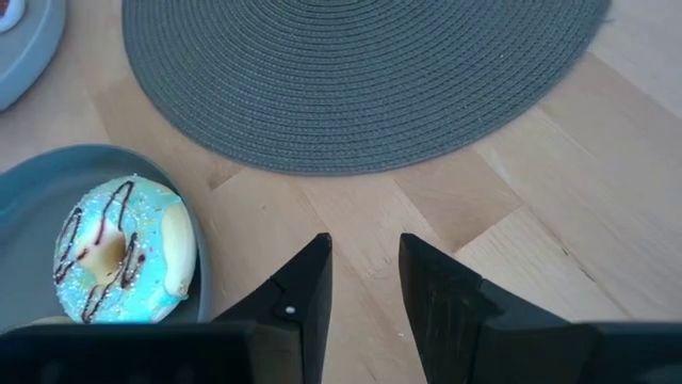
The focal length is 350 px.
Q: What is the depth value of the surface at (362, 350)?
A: roughly 16.8 centimetres
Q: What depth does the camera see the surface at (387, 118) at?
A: roughly 20.4 centimetres
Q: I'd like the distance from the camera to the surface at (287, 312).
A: roughly 5.9 centimetres
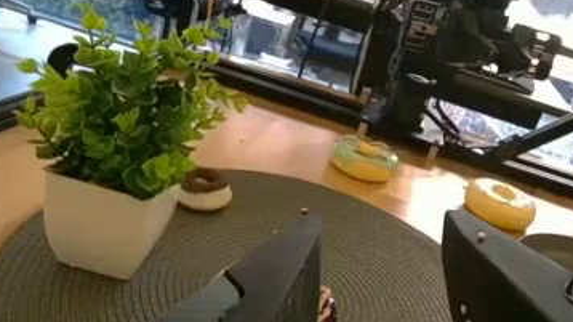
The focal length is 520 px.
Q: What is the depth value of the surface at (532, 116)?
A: roughly 102.4 centimetres
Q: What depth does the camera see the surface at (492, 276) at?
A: roughly 7.7 centimetres
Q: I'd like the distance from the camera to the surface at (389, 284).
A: roughly 42.9 centimetres
